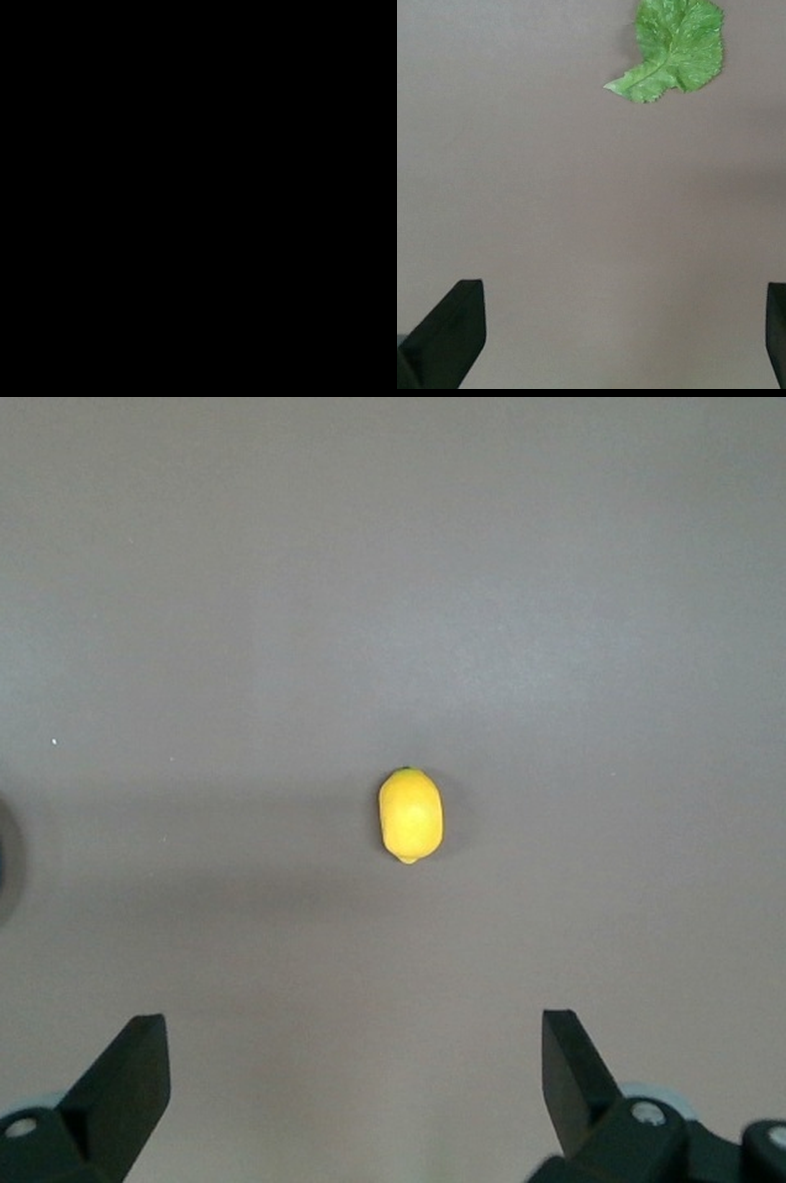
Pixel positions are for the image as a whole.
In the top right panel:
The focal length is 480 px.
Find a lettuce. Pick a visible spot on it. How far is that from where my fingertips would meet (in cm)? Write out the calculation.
Where the fingertips would meet: pixel (625, 309), depth ≈ 16.4 cm
Lettuce: pixel (673, 46), depth ≈ 59.6 cm
Ahead = object depth - fingertip depth = 59.6 - 16.4 = 43.2 cm
Right of the fingertips ≈ 3.2 cm
Down from the fingertips ≈ -16.5 cm
Total distance = sqrt(ahead^2 + right^2 + down^2) = sqrt(43.2^2 + 3.2^2 + (-16.5)^2) = 46.4 cm
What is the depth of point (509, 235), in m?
0.652
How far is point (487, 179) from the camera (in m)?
0.639
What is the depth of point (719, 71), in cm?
60.5
